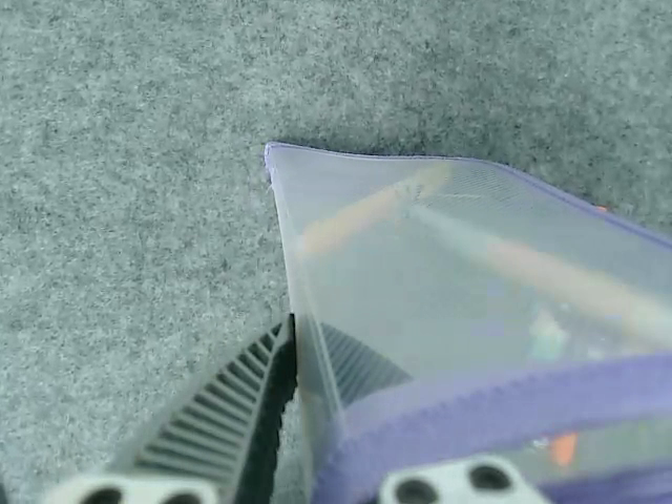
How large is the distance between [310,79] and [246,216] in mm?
83

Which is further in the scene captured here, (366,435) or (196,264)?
(196,264)

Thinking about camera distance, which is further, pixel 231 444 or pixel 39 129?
pixel 39 129

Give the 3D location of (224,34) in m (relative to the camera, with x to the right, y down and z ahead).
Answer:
(-0.059, -0.118, 0.256)

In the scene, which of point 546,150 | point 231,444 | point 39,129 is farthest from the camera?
point 546,150

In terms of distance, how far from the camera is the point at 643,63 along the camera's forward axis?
0.275 m

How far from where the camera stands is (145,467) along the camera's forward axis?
79mm

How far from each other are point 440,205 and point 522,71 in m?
0.096

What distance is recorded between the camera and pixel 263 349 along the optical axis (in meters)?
0.115

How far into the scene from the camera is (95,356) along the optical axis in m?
0.261

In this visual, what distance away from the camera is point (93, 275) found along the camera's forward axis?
0.258 metres

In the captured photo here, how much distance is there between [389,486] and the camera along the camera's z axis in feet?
0.231

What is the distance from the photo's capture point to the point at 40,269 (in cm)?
25.6

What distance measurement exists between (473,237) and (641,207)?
12.2cm

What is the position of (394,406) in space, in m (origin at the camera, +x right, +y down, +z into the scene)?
(0.012, 0.030, 0.091)

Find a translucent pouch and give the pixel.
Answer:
(452, 285)

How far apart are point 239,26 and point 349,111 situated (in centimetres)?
7.4

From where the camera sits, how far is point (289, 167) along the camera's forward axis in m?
0.259
